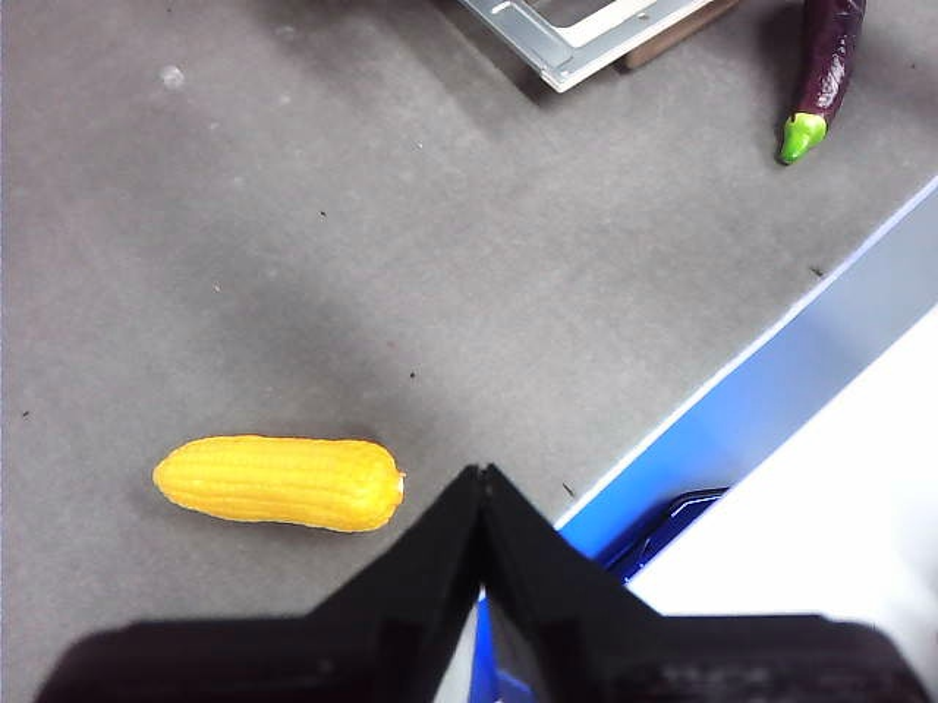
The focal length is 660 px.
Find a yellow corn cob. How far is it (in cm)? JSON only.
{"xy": [337, 484], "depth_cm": 33.7}
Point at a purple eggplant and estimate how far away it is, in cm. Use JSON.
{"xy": [831, 25], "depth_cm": 46.3}
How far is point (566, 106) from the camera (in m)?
0.485
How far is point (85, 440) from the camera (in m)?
0.397
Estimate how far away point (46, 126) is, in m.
0.488
